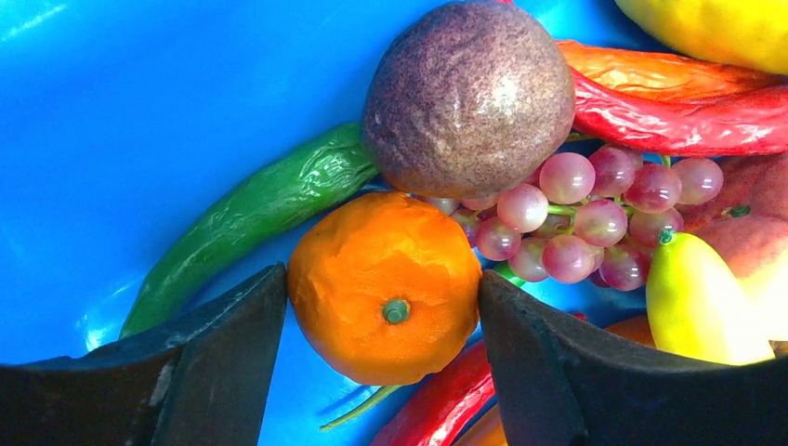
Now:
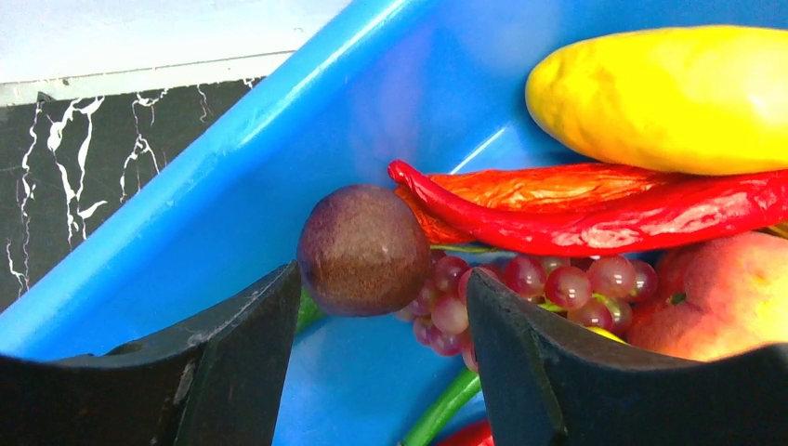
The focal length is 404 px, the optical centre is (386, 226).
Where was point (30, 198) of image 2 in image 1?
out of view
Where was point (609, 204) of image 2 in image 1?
[718, 99]
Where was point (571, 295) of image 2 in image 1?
[664, 195]
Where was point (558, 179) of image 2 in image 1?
[651, 66]
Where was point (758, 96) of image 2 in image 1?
out of view
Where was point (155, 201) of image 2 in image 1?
out of view
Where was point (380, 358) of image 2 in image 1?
hidden
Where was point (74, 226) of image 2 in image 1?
out of view
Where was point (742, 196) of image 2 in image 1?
out of view
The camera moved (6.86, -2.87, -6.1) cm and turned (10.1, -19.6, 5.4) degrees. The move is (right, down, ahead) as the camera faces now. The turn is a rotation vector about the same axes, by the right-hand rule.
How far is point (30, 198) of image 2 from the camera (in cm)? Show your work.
In image 1: out of view, so can't triangulate
Depth ≈ 28.3 cm
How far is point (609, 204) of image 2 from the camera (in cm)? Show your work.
In image 1: (718, 99)
Lens distortion: small
Without the rotation = (718, 99) rotated by (-10.1, 19.6, -5.4) degrees = (1000, 84)
Shift in x = 1000 - 609 = 391 px
Pixels from centre = 1000 - 386 = 614 px
Depth = (focal length × move right - pixels from centre × move ahead) / shift = (404 × 6.86 - 614 × (-6.1)) / 391 = (2771.44 - (-3745.4)) / 391 = 6516.84 / 391 = 16.7 cm
